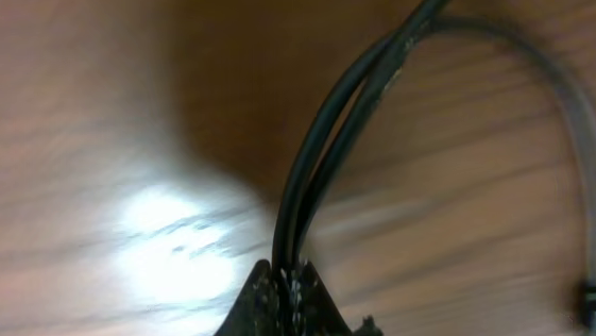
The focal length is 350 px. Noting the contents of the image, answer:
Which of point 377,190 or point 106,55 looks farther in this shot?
point 377,190

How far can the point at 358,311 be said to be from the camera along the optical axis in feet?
0.423

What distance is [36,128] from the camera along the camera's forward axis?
0.285 feet

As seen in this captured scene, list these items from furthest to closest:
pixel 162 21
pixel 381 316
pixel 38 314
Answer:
1. pixel 381 316
2. pixel 38 314
3. pixel 162 21

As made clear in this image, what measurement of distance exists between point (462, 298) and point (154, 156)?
12.4 cm

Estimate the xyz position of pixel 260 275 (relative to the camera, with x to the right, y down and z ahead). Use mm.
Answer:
(-9, 27, 84)

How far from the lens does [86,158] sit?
92 mm

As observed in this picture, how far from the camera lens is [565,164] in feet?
0.391

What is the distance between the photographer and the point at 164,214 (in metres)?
0.101

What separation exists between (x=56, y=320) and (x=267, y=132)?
95mm

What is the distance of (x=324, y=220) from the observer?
112 millimetres

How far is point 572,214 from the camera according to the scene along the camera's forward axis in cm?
12.8

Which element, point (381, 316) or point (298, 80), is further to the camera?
point (381, 316)

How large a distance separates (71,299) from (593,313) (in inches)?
7.98

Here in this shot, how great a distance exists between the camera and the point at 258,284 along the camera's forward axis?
0.079 meters

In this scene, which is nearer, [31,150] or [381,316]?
[31,150]

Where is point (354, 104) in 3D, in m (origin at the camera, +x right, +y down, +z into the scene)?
(0.015, -0.017, 0.096)

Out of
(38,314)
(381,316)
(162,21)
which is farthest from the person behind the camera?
(381,316)

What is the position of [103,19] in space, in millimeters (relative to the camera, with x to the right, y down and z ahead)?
(-47, -36, 81)

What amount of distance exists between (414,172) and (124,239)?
93 mm

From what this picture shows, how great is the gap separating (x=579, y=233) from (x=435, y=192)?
0.064 metres

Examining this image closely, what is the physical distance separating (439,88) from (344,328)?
72 mm

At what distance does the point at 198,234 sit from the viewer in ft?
0.347
